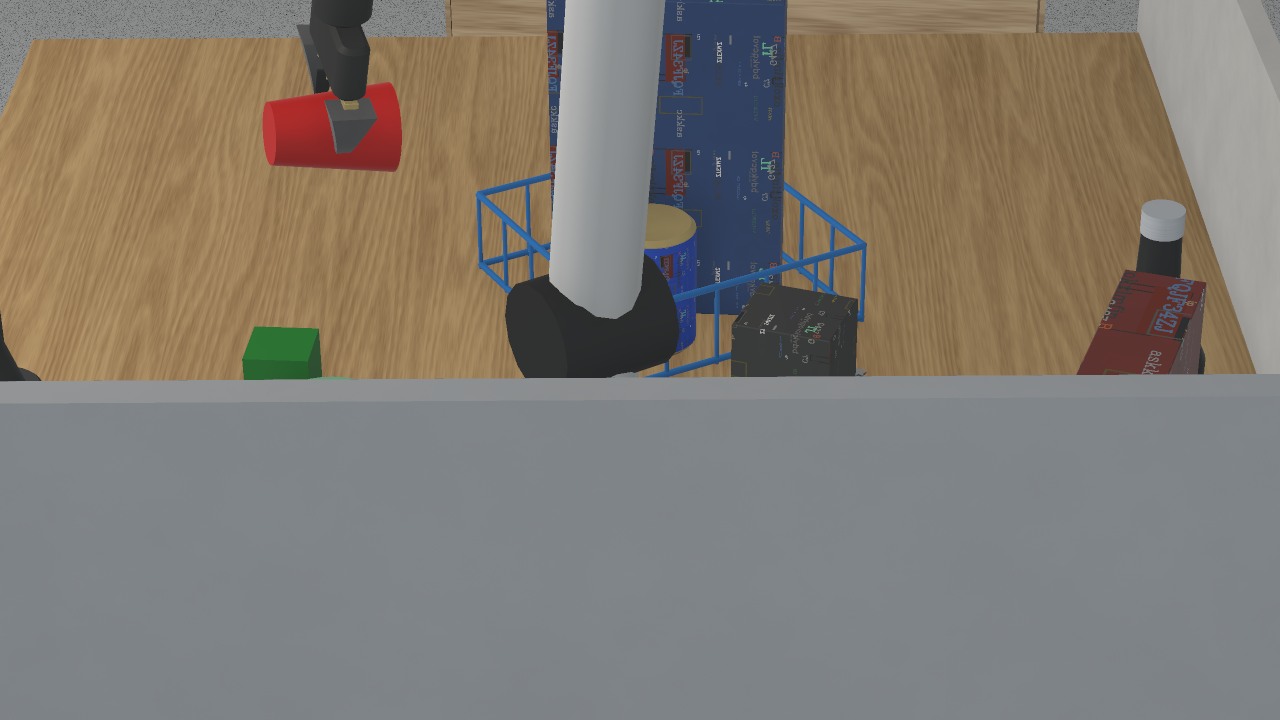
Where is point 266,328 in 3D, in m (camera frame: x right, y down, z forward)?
(-0.301, -0.025, 2.450)

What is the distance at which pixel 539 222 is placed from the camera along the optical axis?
271.8cm

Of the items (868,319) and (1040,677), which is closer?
(1040,677)

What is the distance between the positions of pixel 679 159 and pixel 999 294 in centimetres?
31.2

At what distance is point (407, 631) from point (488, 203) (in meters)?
1.171

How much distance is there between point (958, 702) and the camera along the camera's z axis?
1470mm

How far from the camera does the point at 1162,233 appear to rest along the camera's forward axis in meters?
2.074

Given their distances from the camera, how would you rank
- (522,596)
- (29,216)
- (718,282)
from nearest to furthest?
(522,596)
(718,282)
(29,216)

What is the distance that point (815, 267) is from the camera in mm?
2506

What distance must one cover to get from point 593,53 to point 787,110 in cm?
81.8

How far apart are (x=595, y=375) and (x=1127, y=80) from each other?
91.3cm

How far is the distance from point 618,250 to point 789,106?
740mm

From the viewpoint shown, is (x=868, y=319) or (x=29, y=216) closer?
(x=868, y=319)

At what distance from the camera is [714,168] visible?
2.502 m

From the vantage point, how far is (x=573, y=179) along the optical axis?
2186mm

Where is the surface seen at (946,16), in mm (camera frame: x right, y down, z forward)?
(380, -426, 3770)

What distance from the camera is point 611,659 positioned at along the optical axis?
145.7 cm

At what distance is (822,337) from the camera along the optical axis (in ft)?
7.082

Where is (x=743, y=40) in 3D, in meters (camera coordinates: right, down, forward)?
(0.083, -0.257, 2.441)

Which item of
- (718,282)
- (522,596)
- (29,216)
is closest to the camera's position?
(522,596)

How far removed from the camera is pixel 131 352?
252.3cm

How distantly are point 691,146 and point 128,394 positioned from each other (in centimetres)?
115.2
